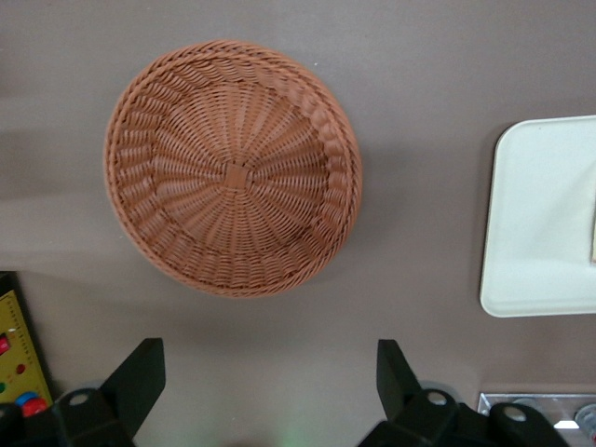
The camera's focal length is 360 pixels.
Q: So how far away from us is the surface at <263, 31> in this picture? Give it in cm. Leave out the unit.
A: 40.0
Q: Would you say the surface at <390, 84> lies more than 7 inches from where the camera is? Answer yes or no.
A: Yes
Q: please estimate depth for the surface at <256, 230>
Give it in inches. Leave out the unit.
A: 18.5
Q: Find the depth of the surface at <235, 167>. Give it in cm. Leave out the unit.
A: 43.6
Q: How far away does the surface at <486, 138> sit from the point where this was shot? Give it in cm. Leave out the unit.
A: 42.8
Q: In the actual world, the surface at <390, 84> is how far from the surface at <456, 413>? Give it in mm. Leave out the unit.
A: 385
